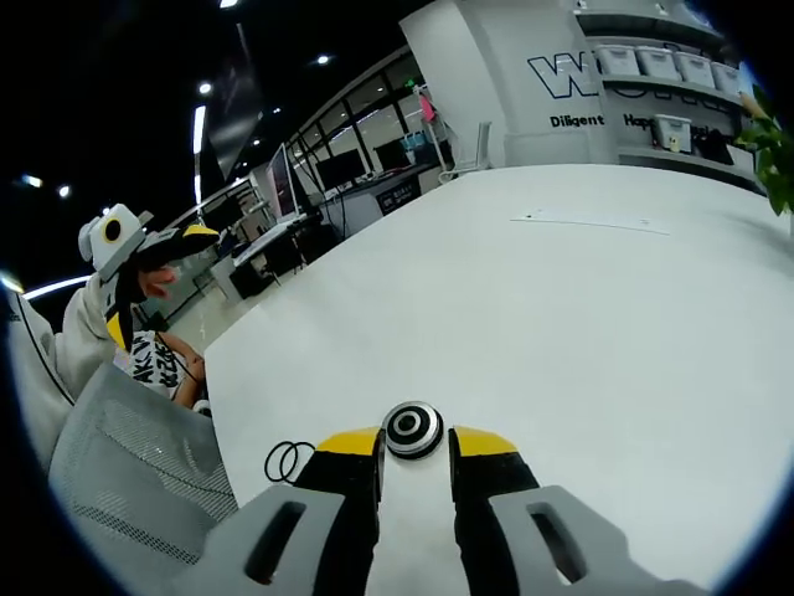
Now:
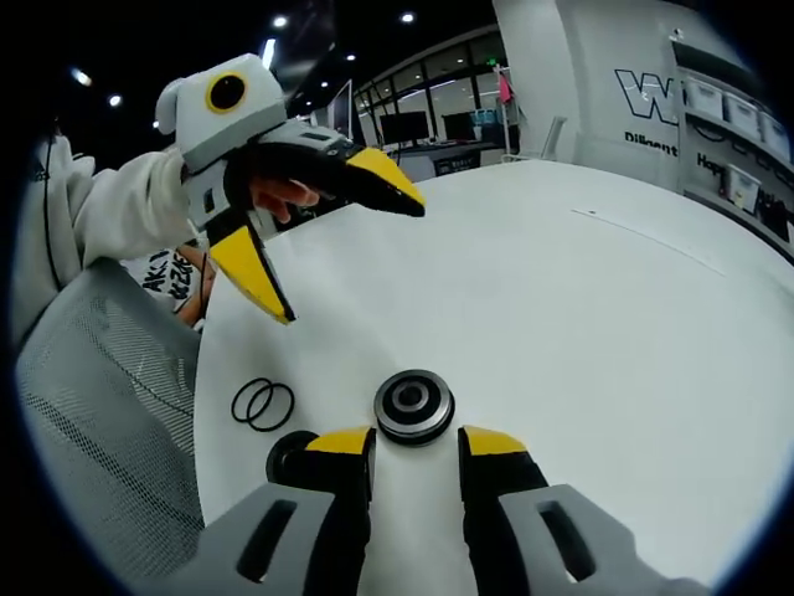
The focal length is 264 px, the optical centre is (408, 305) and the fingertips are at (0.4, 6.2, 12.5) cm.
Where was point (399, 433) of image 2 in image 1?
[401, 451]
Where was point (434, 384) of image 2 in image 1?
[424, 410]
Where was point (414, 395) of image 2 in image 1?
[410, 421]
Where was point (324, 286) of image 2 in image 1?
[304, 341]
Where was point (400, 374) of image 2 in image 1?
[397, 407]
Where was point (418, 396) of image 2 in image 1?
[413, 422]
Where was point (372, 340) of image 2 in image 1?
[360, 381]
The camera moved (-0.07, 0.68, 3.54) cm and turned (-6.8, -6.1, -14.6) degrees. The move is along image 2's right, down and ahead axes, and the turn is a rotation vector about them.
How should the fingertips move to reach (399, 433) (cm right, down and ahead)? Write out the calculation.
In image 1: (401, 451)
Lens distortion: too large to triangulate
Estimated depth ≈ 12.1 cm
Right of the camera ≈ -0.4 cm
Down from the camera ≈ 6.4 cm
Offset = (right, down, depth) − fingertips = (-0.4, 6.4, 12.1) − (0.4, 6.2, 12.5) = (-0.8, 0.2, -0.4) cm
Would the fingertips close on that exact spot? yes
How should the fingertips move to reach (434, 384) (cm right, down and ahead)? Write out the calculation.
In image 1: (424, 410)
Lens distortion: small
Without the rotation = (424, 410) rotated by (6.8, 6.1, 14.6) degrees = (429, 380)
Parallax in x = 429 − 434 = -5 px, too small to triangulate
Estimated depth ≈ 13.7 cm
Right of the camera = (x − centre x) × depth ÷ focal length = (434 − 408) × 13.7 ÷ 264 = 1.3 cm
Down from the camera = (y − centre y) × depth ÷ focal length = (384 − 305) × 13.7 ÷ 264 = 4.1 cm
Offset = (right, down, depth) − fingertips = (1.3, 4.1, 13.7) − (0.4, 6.2, 12.5) = (0.9, -2.1, 1.2) cm
Would the fingertips close on that exact spot? no
